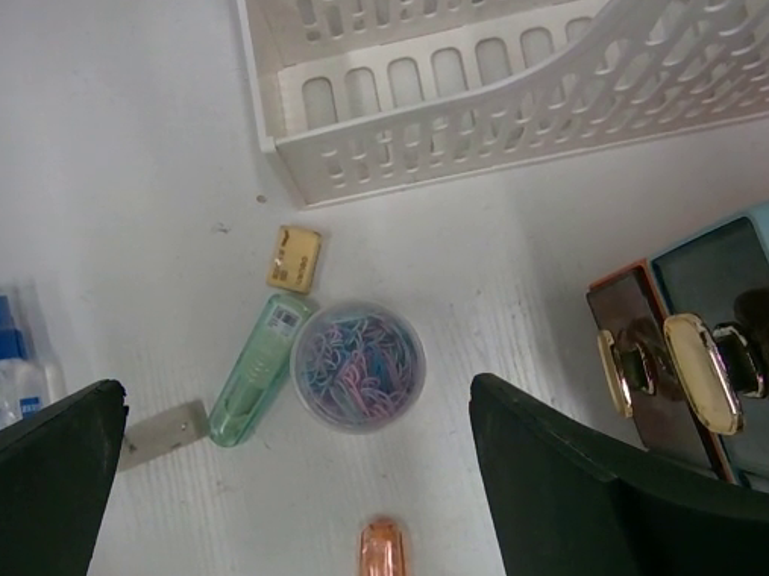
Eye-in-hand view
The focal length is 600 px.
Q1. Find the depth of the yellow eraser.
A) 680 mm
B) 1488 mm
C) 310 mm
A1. C

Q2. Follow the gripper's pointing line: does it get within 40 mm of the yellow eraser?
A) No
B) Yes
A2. A

